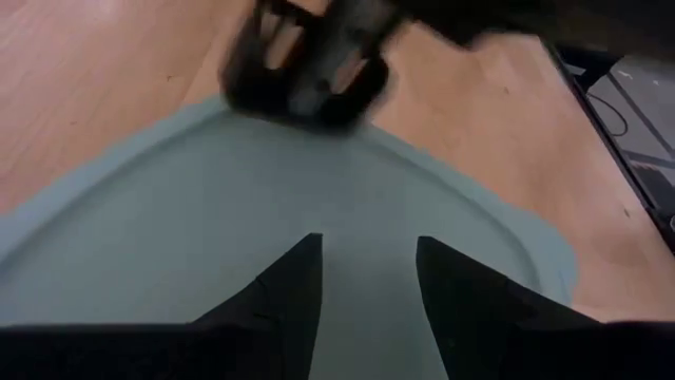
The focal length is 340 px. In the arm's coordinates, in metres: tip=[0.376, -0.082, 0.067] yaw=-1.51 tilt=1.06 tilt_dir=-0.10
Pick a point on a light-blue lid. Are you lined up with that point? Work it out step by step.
Light-blue lid: at (211, 232)
Spot straight below the gripper: (353, 278)
Offset right in the picture ~ -0.052 m
Offset up in the picture ~ 0.012 m
Picture right, in the arm's axes = (cos(yaw), sin(yaw)) = (cos(-1.51), sin(-1.51)) = (0.061, -0.998)
Picture up, in the arm's axes = (-sin(yaw), cos(yaw)) = (0.998, 0.061)
Move = offset right * picture right + offset up * picture up = -0.052 * (0.061, -0.998) + 0.012 * (0.998, 0.061) = (0.009, 0.053) m
Target = tip + move = (0.376, -0.082) + (0.009, 0.053) = (0.385, -0.029) m
Distance to move = sqrt(0.009**2 + 0.053**2) = 0.054 m
Lined up (within 0.02 m)? 0.054 >= 0.02, so no
